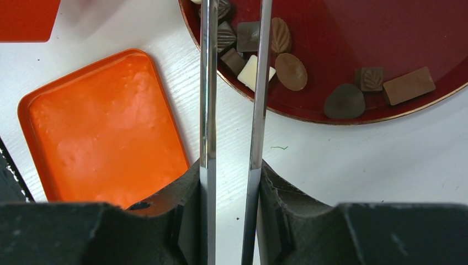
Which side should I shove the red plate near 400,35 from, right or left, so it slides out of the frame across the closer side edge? left
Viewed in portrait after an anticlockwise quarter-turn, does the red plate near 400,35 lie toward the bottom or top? top
